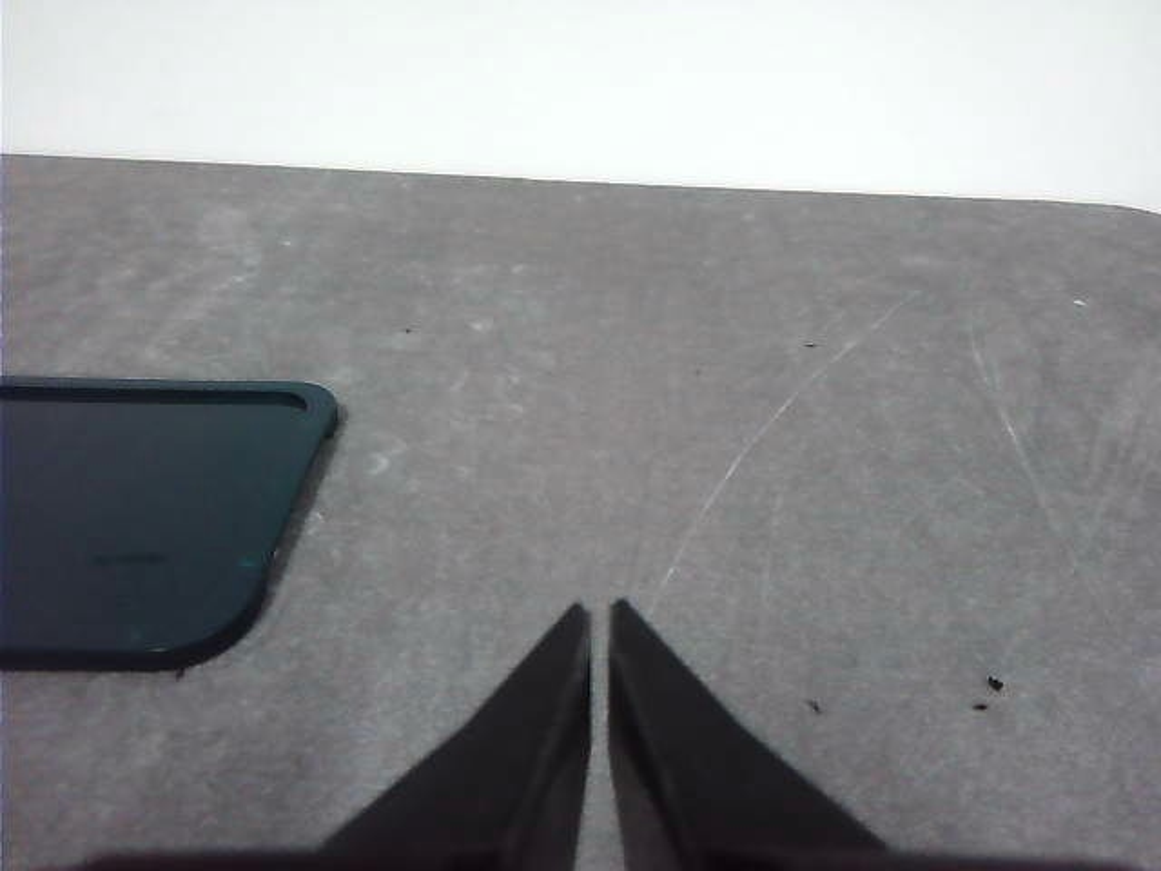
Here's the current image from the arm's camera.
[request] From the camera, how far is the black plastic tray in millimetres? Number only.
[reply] 302
